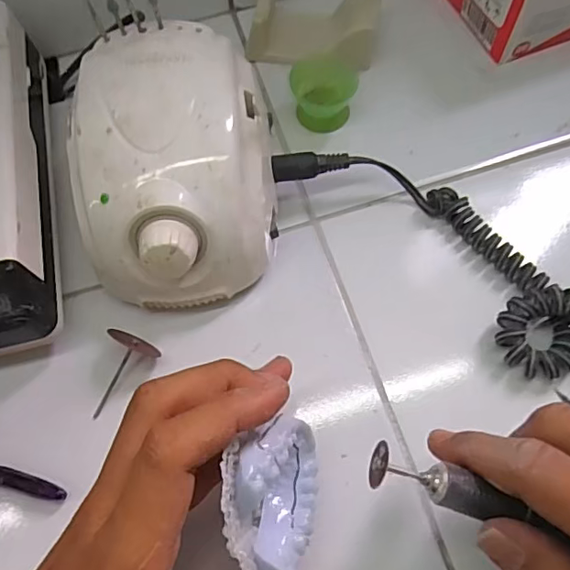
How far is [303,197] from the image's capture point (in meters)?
0.335

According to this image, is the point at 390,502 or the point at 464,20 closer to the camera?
the point at 390,502

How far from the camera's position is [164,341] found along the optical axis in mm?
296

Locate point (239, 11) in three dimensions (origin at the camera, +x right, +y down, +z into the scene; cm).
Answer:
(-3.5, -20.8, 40.0)

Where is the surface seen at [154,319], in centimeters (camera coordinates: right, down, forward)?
(-7.7, 2.0, 30.9)

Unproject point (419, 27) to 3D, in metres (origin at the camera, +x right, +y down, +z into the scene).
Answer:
(0.096, -0.185, 0.376)

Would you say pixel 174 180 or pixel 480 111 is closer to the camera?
pixel 174 180

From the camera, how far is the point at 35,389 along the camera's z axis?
297 millimetres

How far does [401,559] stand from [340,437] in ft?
0.206

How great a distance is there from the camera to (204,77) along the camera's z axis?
0.271 metres

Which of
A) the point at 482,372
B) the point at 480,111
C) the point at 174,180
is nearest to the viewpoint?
the point at 174,180

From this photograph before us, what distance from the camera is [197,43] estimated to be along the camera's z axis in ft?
0.925

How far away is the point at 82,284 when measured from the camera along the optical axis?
0.314m

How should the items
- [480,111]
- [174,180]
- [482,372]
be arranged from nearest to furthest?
[174,180] < [482,372] < [480,111]

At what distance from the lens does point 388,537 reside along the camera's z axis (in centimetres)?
25.6

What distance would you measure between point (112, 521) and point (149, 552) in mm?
18

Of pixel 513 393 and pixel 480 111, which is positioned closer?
pixel 513 393

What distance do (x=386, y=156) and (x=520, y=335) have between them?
0.144m

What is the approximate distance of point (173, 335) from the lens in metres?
0.299

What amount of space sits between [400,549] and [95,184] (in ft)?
0.764

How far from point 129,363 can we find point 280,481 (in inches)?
4.26

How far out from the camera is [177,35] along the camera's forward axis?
0.283m

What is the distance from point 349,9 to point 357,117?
0.082 metres
